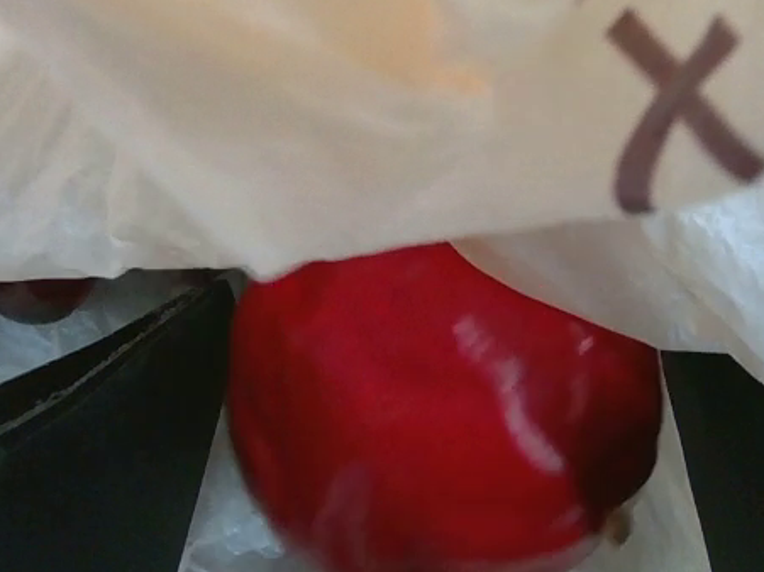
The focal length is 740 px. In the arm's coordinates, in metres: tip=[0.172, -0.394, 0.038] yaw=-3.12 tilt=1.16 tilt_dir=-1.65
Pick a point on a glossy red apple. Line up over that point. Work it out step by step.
Glossy red apple: pixel (446, 418)
Where the gripper would land: (445, 299)
Offset right in the image ≈ -0.008 m
Offset up in the image ≈ -0.023 m
Image right, in the arm's axes = (cos(yaw), sin(yaw)) = (cos(-3.12), sin(-3.12)) = (-1.000, -0.022)
Image up, in the arm's axes = (-sin(yaw), cos(yaw)) = (0.022, -1.000)
Move = offset right · image right + offset up · image up = -0.008 · (-1.000, -0.022) + (-0.023) · (0.022, -1.000) = (0.007, 0.023) m
Target = tip + move = (0.172, -0.394) + (0.007, 0.023) = (0.179, -0.371) m
Length of the move = √(0.007² + 0.023²) = 0.024 m
Lined up already (within 0.02 m)? 0.024 ≥ 0.02, so no
